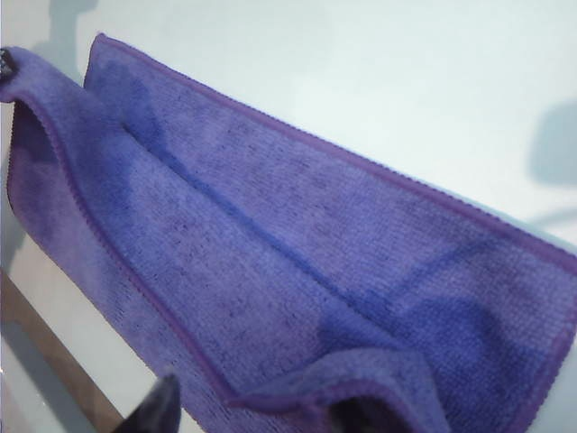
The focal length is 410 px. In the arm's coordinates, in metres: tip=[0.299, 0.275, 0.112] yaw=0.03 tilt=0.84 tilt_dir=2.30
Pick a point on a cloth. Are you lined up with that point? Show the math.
Cloth: at (298, 271)
Spot straight below the gripper: (373, 329)
Error right in the image: about -0.032 m
Error up in the image: about 0.018 m
Image right, in the arm's axes = (cos(yaw), sin(yaw)) = (cos(0.03), sin(0.03)) = (1.000, 0.030)
Image up, in the arm's axes = (-sin(yaw), cos(yaw)) = (-0.030, 1.000)
Move = error right * image right + error up * image up = -0.032 * (1.000, 0.030) + 0.018 * (-0.030, 1.000) = (-0.033, 0.017) m
New position = tip + move = (0.299, 0.275) + (-0.033, 0.017) = (0.266, 0.292) m
Length of the move = sqrt((-0.033)^2 + 0.017^2) = 0.037 m
Lined up (within 0.02 m)? 0.037 >= 0.02, so no
